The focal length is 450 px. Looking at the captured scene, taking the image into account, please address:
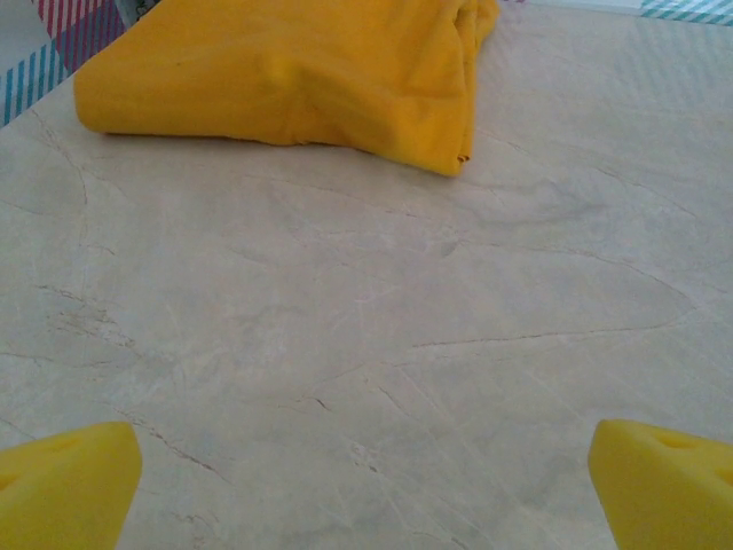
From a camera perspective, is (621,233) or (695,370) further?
(621,233)

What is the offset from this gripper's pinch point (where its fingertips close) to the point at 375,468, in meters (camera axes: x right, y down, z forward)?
(0.004, 0.026, 0.050)

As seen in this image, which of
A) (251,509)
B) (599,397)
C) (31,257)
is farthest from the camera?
(31,257)

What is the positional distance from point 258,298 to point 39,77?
0.990ft

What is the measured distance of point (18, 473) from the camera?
70 mm

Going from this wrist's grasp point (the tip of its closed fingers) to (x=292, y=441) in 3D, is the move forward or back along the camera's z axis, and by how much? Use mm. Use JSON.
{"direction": "forward", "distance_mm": 55}

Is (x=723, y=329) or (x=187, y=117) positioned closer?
(x=723, y=329)

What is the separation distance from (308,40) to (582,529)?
0.244 meters

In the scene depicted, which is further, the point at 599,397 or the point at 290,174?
the point at 290,174

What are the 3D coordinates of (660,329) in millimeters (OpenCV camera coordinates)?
(119, 21, 176)

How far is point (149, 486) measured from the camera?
13.8 cm

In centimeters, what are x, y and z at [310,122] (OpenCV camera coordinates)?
(-2.5, -7.9, 22.8)

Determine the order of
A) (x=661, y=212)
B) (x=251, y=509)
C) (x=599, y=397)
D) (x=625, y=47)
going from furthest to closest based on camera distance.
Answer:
(x=625, y=47)
(x=661, y=212)
(x=599, y=397)
(x=251, y=509)

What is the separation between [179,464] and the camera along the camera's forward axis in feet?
0.467

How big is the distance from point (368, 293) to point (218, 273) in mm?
64

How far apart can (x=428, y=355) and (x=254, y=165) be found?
0.446 ft

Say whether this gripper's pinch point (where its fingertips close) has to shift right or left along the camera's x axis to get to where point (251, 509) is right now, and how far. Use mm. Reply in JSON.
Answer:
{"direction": "left", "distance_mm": 34}

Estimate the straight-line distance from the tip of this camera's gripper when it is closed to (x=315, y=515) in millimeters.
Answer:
57

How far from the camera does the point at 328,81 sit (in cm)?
21.3

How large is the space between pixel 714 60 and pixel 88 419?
0.427m

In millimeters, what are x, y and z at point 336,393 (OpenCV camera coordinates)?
(-8, 41, 158)

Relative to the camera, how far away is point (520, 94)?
28.1 cm

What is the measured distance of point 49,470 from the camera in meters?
0.070

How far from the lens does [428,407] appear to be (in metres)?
0.155

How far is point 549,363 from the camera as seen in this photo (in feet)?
0.545

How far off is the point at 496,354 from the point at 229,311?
0.105 meters

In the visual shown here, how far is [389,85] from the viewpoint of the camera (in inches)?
9.36
